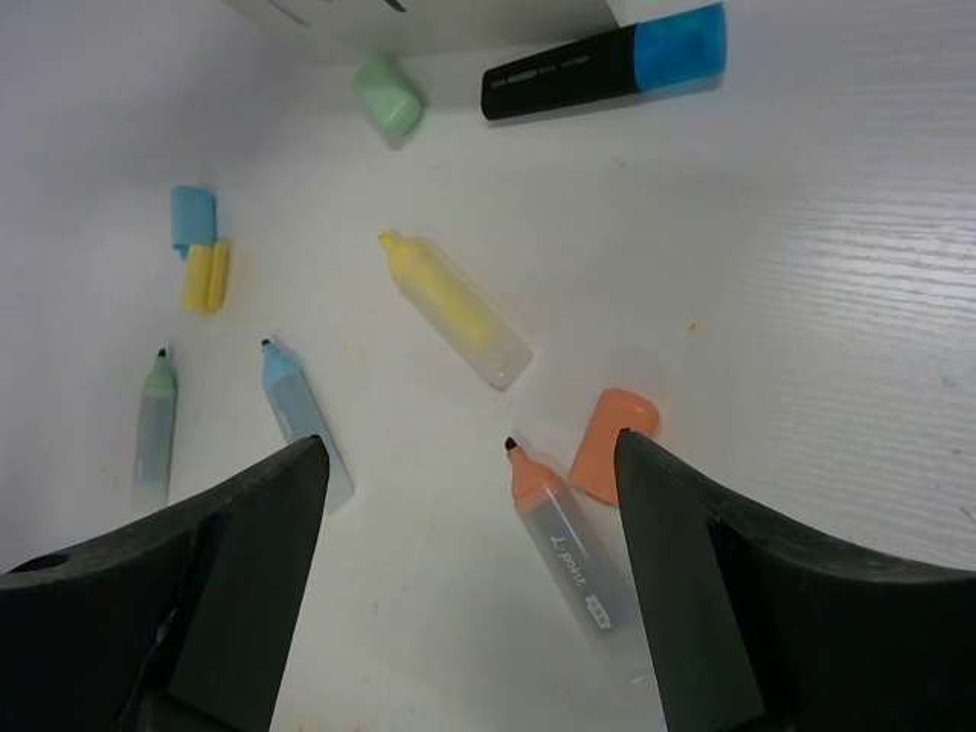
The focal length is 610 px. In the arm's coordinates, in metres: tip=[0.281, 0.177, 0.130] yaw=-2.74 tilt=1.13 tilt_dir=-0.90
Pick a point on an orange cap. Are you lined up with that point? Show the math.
Orange cap: pixel (621, 410)
Spot straight below the gripper: (599, 458)
Gap right in the image ~ 0.009 m
Gap up in the image ~ 0.017 m
Image right, in the arm's axes = (cos(yaw), sin(yaw)) = (cos(-2.74), sin(-2.74)) = (-0.920, -0.391)
Image up, in the arm's axes = (-sin(yaw), cos(yaw)) = (0.391, -0.920)
Move = gap right * image right + gap up * image up = 0.009 * (-0.920, -0.391) + 0.017 * (0.391, -0.920) = (-0.002, -0.019) m
Target = tip + move = (0.281, 0.177) + (-0.002, -0.019) = (0.279, 0.158) m
Distance to move = sqrt((-0.002)**2 + (-0.019)**2) = 0.019 m
Lined up (within 0.02 m)? 0.019 < 0.02, so yes
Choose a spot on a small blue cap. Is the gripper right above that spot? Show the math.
Small blue cap: pixel (679, 46)
Spot straight below the gripper: (599, 458)
Gap right in the image ~ 0.043 m
Gap up in the image ~ 0.151 m
Image right, in the arm's axes = (cos(yaw), sin(yaw)) = (cos(-2.74), sin(-2.74)) = (-0.920, -0.391)
Image up, in the arm's axes = (-sin(yaw), cos(yaw)) = (0.391, -0.920)
Move = gap right * image right + gap up * image up = 0.043 * (-0.920, -0.391) + 0.151 * (0.391, -0.920) = (0.019, -0.156) m
Target = tip + move = (0.281, 0.177) + (0.019, -0.156) = (0.300, 0.021) m
Distance to move = sqrt(0.019**2 + (-0.156)**2) = 0.157 m
Lined up (within 0.02 m)? 0.157 >= 0.02, so no
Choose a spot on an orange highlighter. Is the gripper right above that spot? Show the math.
Orange highlighter: pixel (601, 601)
Spot straight below the gripper: (599, 458)
Gap right in the image ~ -0.004 m
Gap up in the image ~ -0.054 m
Image right, in the arm's axes = (cos(yaw), sin(yaw)) = (cos(-2.74), sin(-2.74)) = (-0.920, -0.391)
Image up, in the arm's axes = (-sin(yaw), cos(yaw)) = (0.391, -0.920)
Move = gap right * image right + gap up * image up = -0.004 * (-0.920, -0.391) + (-0.054) * (0.391, -0.920) = (-0.017, 0.051) m
Target = tip + move = (0.281, 0.177) + (-0.017, 0.051) = (0.264, 0.228) m
Distance to move = sqrt((-0.017)**2 + 0.051**2) = 0.054 m
Lined up (within 0.02 m)? 0.054 >= 0.02, so no
